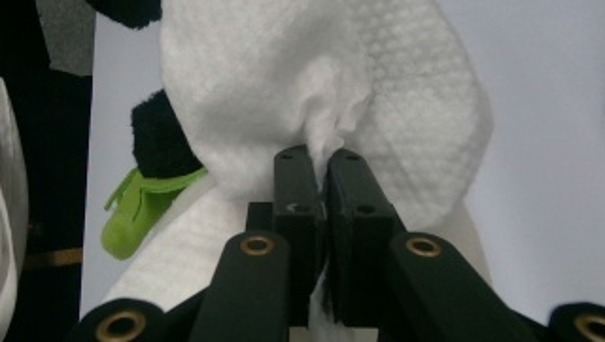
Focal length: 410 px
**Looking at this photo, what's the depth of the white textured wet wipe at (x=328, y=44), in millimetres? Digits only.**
110

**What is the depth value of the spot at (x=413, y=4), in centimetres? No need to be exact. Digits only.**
12

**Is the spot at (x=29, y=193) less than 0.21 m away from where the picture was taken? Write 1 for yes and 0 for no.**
0

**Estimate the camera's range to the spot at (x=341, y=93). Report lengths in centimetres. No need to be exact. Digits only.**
11

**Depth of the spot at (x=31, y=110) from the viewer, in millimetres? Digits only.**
340

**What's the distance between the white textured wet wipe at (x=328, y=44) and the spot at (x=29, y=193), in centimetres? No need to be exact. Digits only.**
32

